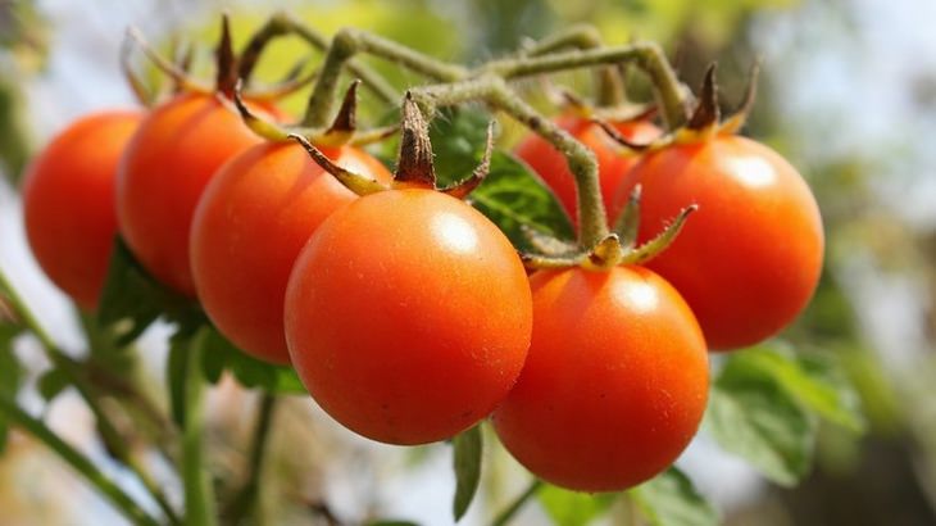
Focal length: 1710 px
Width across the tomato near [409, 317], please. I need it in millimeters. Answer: 29
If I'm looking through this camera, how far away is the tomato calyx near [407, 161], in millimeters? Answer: 207
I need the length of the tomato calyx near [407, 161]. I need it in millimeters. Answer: 24
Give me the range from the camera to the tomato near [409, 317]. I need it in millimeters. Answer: 196
